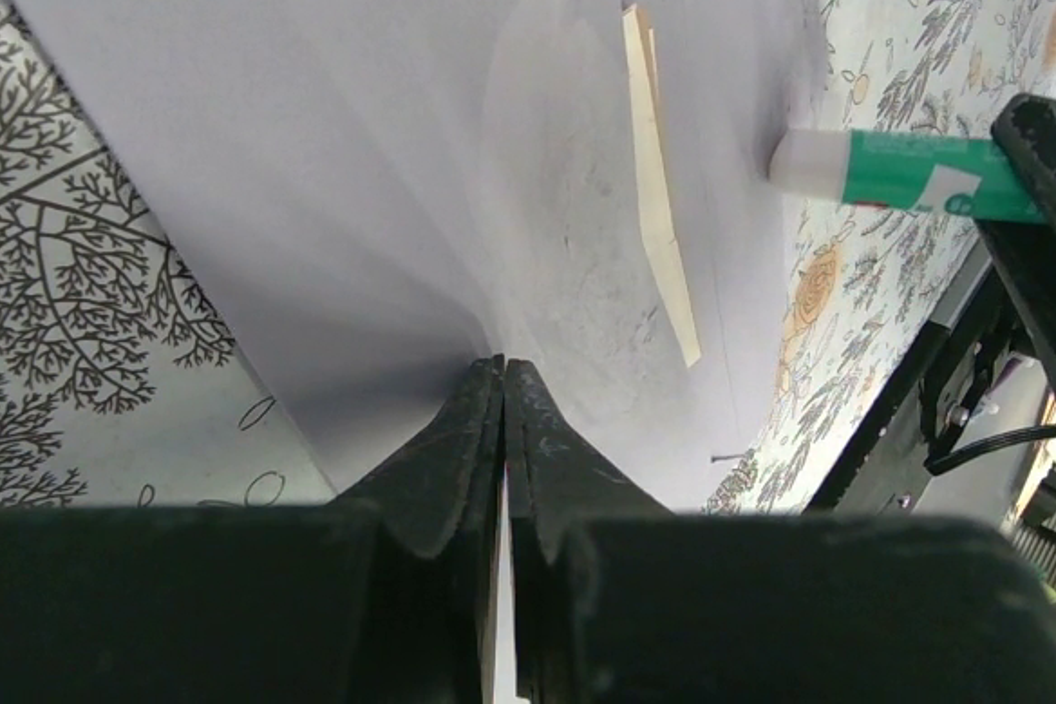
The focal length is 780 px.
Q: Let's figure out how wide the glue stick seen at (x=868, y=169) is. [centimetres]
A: 2 cm
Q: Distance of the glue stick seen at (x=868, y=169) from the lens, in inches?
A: 8 in
